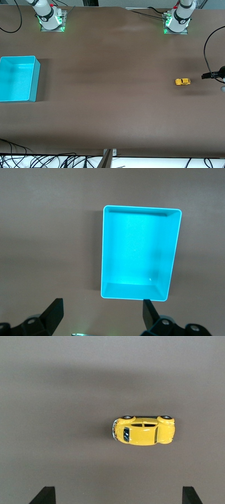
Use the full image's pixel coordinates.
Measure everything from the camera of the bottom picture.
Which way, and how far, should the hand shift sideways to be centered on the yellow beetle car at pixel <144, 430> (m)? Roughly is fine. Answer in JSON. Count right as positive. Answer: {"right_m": 0.03}
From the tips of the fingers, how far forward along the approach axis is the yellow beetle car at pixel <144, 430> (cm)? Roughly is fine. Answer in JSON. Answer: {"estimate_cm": 19}
